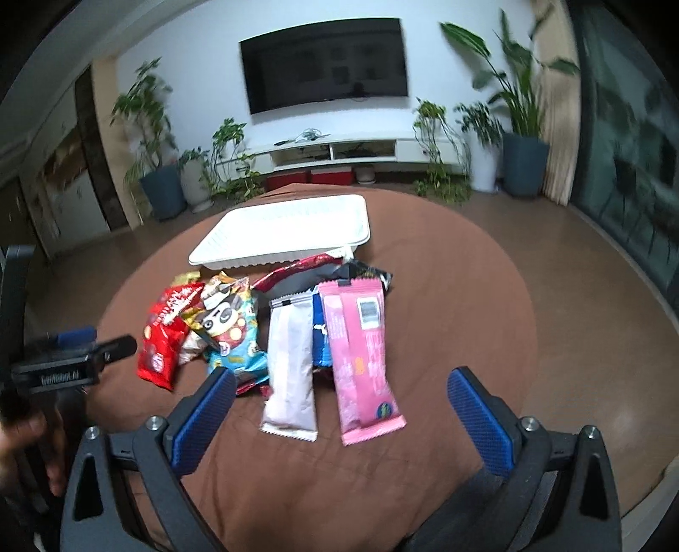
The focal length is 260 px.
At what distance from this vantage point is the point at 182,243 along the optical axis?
44.2cm

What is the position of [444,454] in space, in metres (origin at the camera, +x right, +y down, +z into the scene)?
(0.068, 0.105, 0.139)

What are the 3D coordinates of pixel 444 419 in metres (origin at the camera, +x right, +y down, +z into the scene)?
(0.073, 0.089, 0.160)

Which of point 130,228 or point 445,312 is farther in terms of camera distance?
point 130,228

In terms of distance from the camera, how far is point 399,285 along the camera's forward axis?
0.937ft

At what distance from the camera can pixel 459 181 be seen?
1816 millimetres

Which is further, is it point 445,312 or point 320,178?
point 320,178

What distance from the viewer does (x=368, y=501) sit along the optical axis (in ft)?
0.396

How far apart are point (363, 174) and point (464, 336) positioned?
2.042m

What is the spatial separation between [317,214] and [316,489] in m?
0.423

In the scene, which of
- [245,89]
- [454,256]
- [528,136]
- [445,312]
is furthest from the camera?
[245,89]

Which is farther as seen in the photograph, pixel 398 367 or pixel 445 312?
pixel 445 312

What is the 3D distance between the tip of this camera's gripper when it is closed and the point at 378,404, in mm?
50

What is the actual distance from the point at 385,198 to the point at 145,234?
8.490 feet

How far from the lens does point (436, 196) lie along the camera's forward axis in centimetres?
173.3

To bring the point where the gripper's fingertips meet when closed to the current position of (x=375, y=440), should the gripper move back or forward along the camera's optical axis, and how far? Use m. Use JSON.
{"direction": "forward", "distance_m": 0.027}

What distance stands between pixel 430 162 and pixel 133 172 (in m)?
2.921

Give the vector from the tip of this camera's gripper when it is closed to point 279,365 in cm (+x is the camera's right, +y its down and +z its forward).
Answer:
(-4.1, 1.0, 3.5)

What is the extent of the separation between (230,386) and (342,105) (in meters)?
2.305

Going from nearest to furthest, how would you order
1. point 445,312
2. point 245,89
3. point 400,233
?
point 445,312 → point 400,233 → point 245,89

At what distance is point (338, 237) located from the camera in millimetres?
379

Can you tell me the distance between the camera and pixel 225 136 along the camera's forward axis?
1749mm

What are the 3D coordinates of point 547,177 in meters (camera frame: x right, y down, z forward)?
(1.887, -1.075, 1.642)

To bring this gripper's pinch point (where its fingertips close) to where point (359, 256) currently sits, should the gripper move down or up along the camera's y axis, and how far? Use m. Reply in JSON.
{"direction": "up", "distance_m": 0.087}

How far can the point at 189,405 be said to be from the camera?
0.232 feet

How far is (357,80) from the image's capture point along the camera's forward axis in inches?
62.25

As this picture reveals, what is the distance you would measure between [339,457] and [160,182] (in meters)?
2.664
